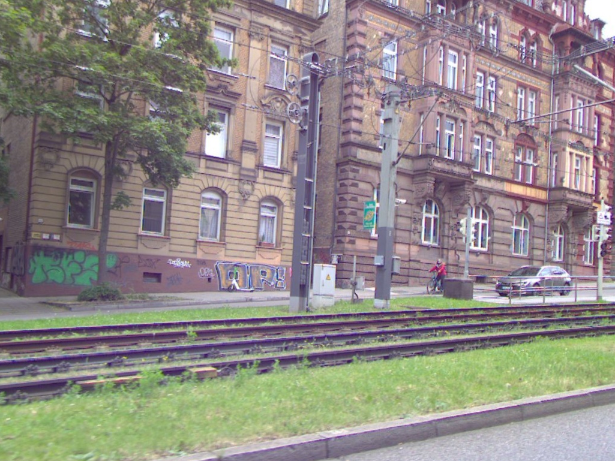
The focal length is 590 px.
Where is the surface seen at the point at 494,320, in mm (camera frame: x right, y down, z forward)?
(4038, 1899, 13291)

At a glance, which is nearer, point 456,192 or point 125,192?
point 125,192

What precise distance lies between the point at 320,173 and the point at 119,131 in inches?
600

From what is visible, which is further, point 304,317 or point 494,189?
point 494,189

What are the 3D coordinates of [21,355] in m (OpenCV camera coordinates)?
(-4.11, 1.72, 8.11)

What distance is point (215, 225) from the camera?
25.9 meters

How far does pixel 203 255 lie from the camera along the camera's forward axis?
25.1m

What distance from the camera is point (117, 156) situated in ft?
74.6

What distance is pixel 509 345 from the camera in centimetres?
926

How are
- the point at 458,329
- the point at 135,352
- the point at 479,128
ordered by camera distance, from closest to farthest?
1. the point at 135,352
2. the point at 458,329
3. the point at 479,128

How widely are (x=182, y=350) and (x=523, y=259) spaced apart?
1388 inches

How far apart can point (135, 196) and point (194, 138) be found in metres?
3.71

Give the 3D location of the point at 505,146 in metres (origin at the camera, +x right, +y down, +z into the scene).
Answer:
(12.26, -5.04, 38.53)

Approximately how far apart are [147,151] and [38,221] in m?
5.24

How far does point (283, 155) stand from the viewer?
91.8ft

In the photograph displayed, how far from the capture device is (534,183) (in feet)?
131

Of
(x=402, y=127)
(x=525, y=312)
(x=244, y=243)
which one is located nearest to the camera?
(x=525, y=312)

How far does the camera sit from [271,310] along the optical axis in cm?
1484

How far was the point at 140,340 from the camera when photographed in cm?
952

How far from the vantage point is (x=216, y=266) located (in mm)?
25441

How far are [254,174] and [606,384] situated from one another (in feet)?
70.3

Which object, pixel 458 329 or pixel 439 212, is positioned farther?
pixel 439 212

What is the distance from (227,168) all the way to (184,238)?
3.65 meters
